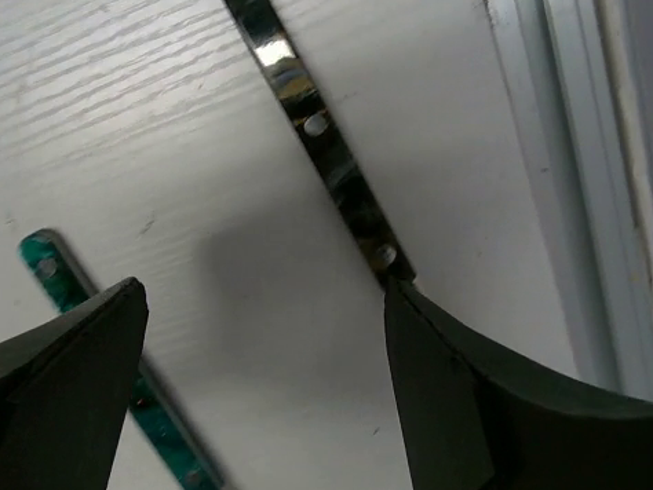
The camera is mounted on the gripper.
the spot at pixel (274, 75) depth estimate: 16.1 cm.
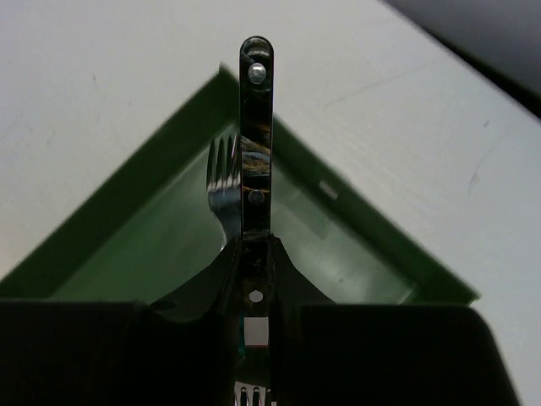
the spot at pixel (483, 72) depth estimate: 26.0 cm.
